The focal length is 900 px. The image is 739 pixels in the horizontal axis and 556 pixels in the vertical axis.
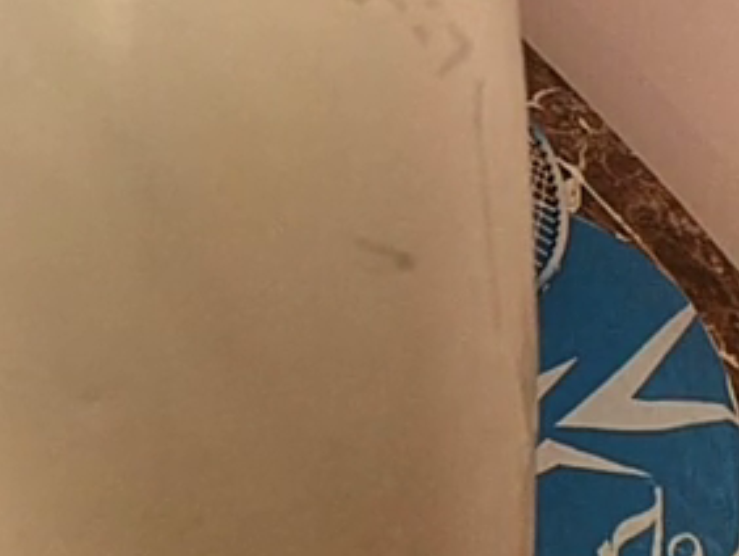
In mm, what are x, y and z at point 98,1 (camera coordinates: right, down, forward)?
(-14, -15, 45)

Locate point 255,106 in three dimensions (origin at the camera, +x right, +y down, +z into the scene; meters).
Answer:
(-0.006, -0.009, 0.048)

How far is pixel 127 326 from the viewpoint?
0.05m

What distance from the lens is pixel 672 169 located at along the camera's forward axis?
26.34 inches

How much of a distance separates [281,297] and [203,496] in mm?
12

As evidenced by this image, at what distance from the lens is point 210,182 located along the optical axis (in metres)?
0.05

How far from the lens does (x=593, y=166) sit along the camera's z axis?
0.62 metres

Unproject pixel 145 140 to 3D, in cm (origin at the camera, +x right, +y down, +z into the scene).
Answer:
(-1.2, -0.7, 4.7)

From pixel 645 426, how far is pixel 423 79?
1.376 ft

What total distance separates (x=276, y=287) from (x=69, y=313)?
0.038ft

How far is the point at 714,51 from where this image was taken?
2.047ft

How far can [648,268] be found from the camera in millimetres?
520

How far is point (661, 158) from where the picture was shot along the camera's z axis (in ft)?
2.21

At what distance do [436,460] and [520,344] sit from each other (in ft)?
0.04

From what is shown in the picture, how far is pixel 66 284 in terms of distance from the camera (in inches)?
1.84

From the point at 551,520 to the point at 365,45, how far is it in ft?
1.17

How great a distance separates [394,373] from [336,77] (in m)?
0.02

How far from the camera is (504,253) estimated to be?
0.06 meters
